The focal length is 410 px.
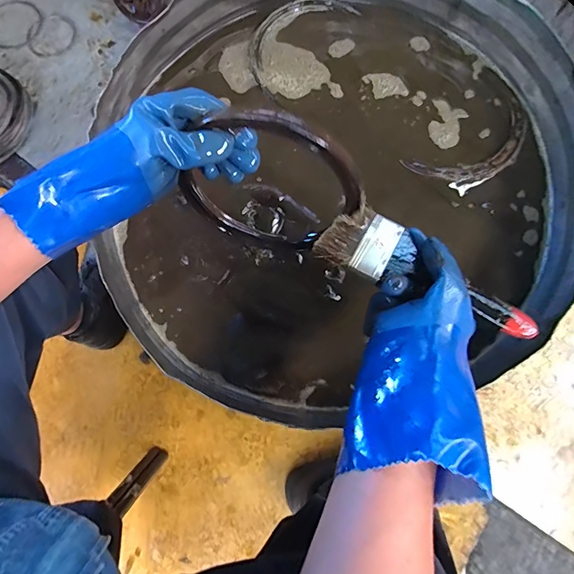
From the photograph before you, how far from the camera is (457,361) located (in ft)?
1.08

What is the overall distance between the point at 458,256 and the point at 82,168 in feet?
1.43

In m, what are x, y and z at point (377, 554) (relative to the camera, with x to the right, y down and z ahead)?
(0.055, 0.169, 0.290)

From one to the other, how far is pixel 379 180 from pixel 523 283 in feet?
0.68

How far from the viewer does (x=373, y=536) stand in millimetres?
295

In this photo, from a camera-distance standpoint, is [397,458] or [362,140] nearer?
[397,458]

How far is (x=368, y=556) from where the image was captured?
29.0cm

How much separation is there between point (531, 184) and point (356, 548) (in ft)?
1.52

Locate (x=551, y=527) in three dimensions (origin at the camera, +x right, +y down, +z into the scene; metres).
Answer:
(0.414, 0.376, 0.746)

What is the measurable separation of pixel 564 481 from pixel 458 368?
59.8 centimetres

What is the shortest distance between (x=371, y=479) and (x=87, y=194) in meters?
0.31

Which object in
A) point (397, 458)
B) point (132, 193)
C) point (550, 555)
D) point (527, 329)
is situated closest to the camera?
point (397, 458)

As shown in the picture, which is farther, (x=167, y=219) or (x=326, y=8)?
(x=326, y=8)

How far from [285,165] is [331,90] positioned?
0.12 meters

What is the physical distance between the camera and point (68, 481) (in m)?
0.73

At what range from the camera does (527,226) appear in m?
0.53

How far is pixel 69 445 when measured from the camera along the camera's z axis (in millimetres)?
744

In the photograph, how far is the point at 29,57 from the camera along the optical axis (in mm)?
783

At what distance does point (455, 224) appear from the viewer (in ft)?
1.74

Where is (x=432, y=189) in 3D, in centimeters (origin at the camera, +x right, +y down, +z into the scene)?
(18.1, -12.6, 53.0)

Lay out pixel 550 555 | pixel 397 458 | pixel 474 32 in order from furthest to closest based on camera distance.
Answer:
pixel 550 555 > pixel 474 32 > pixel 397 458

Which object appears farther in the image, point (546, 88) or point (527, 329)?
point (546, 88)

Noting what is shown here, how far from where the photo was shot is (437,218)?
0.53 metres
